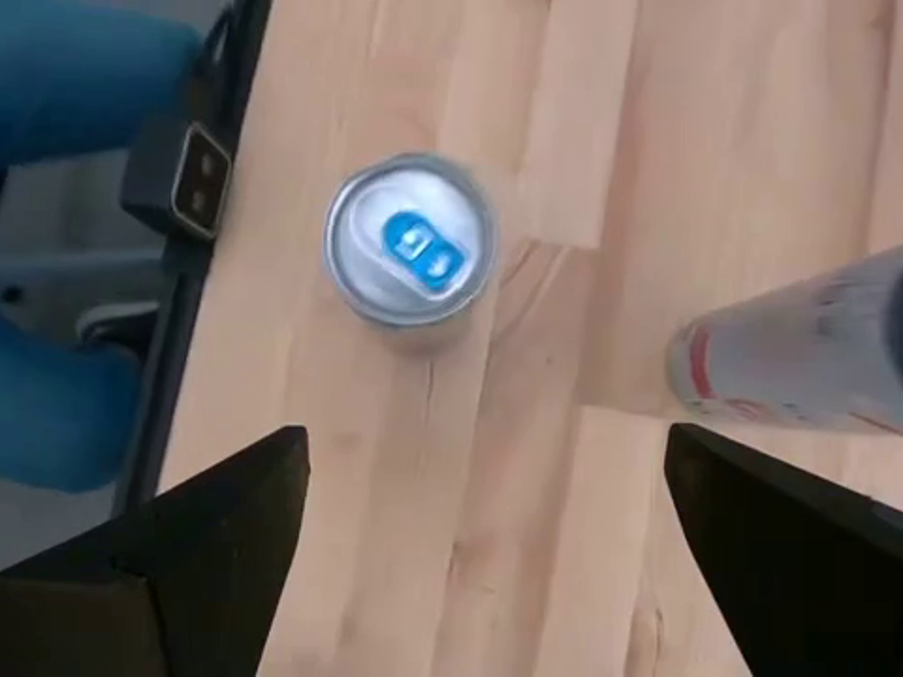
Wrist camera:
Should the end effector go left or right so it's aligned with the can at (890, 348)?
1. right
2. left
1
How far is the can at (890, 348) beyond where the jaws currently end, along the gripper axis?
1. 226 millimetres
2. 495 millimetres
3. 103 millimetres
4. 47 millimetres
4
